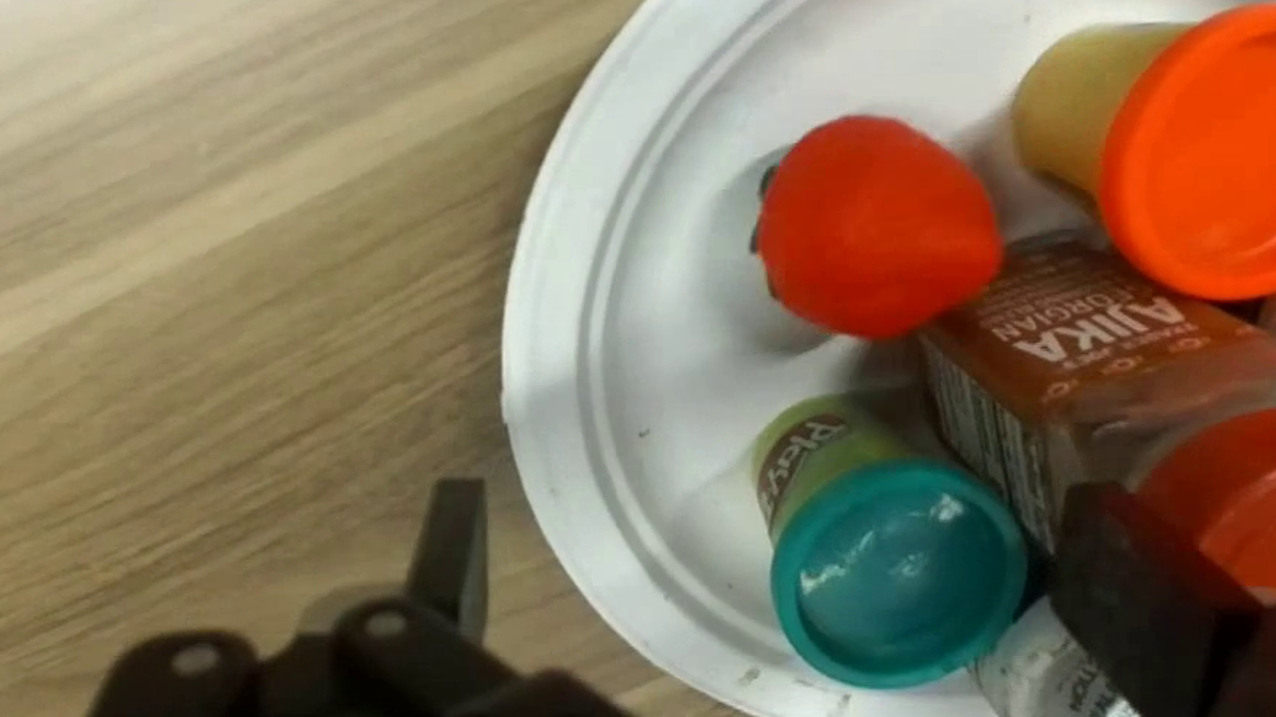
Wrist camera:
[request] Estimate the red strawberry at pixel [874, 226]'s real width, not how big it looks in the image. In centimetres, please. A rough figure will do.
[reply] About 4 centimetres, judging by the image.
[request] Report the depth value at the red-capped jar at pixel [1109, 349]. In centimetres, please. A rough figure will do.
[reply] About 19 centimetres from the camera.
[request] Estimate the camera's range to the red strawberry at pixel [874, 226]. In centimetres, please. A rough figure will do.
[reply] 18 centimetres from the camera.
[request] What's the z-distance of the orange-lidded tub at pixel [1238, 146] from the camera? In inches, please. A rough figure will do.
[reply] Maybe 7 inches.
